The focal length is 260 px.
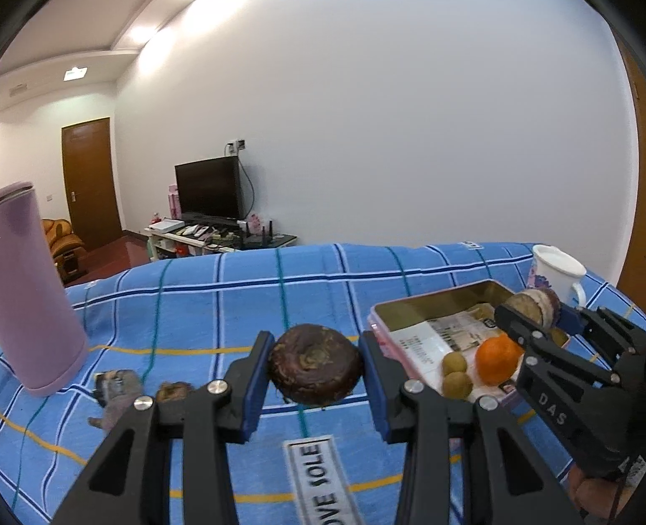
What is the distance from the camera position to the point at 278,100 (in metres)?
1.334

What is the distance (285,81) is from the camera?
1.263m

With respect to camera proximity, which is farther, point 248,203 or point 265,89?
point 248,203

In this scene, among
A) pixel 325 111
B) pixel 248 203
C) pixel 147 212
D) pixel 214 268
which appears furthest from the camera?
pixel 147 212

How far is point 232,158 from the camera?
1491 mm

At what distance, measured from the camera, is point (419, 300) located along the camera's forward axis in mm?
264

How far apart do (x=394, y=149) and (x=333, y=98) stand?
0.441 m

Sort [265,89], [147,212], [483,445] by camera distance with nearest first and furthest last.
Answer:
[483,445]
[265,89]
[147,212]

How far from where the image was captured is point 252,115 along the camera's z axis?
145.6 centimetres

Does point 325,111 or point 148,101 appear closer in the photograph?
point 325,111

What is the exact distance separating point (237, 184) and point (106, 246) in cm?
315.7

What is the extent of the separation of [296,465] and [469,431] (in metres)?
0.135

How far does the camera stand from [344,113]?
119.2cm

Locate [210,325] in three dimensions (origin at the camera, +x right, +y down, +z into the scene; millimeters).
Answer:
(-126, 70, 262)

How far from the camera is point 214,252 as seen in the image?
1481 mm

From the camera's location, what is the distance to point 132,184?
267.1 cm

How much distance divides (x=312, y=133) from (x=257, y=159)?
441 mm

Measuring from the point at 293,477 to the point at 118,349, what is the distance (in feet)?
0.815

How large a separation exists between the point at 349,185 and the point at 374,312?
1.195 metres

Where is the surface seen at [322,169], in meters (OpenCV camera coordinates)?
(0.000, -0.525, 1.373)

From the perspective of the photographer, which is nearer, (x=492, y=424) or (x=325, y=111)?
(x=492, y=424)

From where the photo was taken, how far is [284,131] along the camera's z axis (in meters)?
1.397

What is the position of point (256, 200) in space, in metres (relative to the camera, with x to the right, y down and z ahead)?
(-0.452, -0.428, 1.678)
